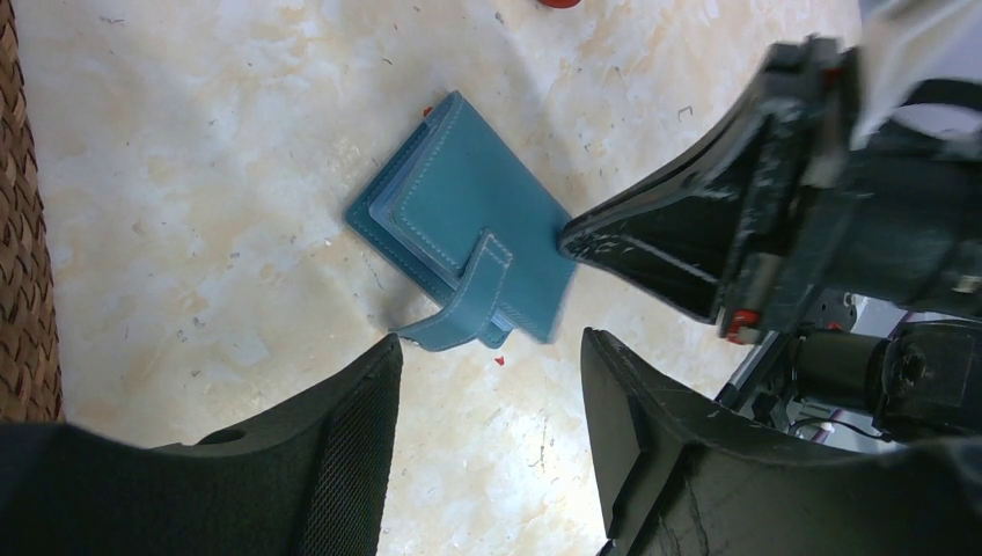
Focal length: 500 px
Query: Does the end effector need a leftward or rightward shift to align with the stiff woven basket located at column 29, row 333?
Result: Left, I think.
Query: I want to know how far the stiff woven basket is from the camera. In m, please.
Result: 0.132 m, roughly.
